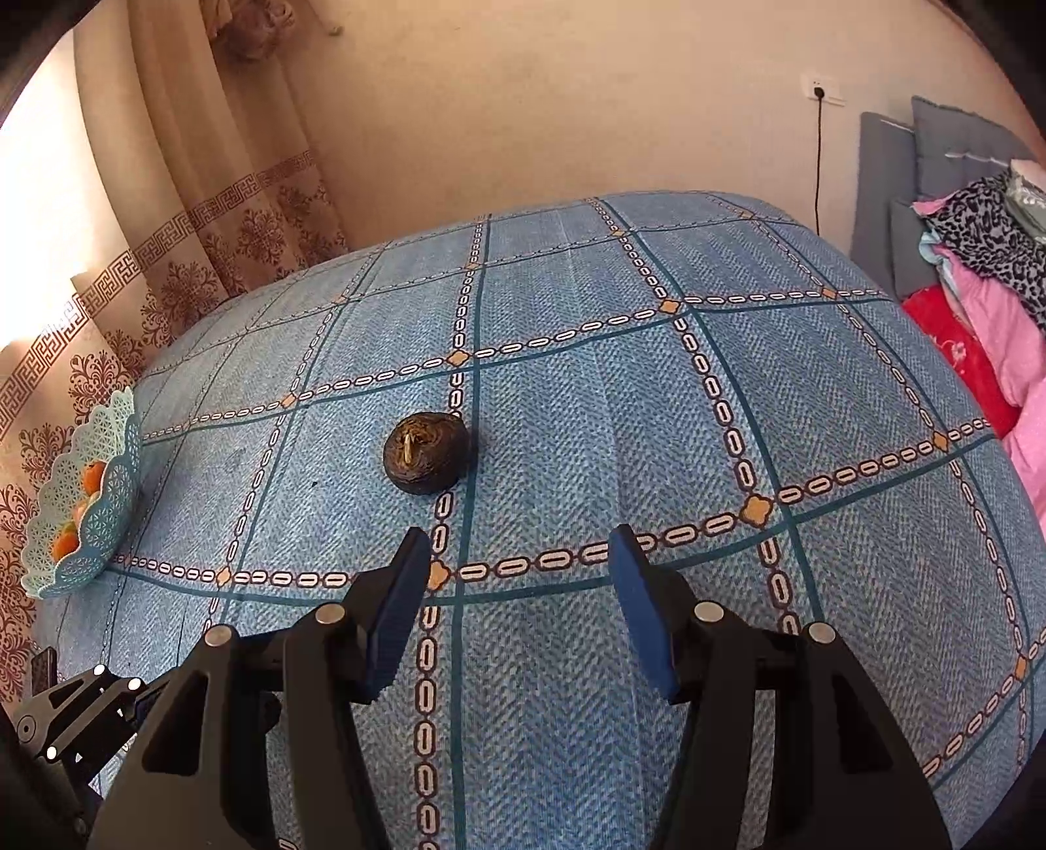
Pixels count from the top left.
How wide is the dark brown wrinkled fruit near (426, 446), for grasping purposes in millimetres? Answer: about 38 mm
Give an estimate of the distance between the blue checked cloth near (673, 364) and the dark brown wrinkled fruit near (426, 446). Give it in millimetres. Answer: about 126 mm
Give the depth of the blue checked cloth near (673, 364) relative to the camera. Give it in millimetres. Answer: about 191 mm
